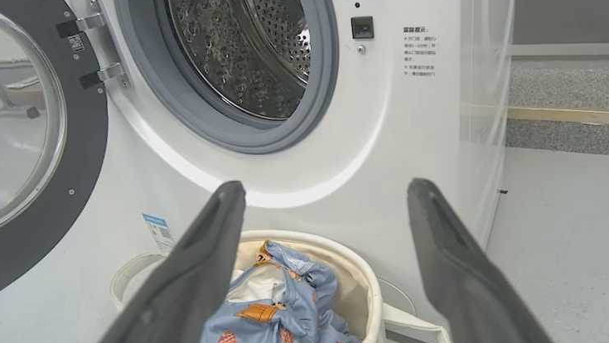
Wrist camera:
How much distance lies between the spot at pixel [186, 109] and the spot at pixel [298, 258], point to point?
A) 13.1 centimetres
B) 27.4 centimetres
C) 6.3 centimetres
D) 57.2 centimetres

B

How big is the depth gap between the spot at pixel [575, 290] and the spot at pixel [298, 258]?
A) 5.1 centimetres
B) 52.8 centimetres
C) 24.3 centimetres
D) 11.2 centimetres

D

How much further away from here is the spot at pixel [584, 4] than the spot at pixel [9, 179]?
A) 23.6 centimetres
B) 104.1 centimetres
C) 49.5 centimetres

C

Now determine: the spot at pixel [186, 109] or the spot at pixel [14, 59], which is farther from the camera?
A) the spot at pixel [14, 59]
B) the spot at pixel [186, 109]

B

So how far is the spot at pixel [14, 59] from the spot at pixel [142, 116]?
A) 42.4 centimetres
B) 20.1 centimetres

B

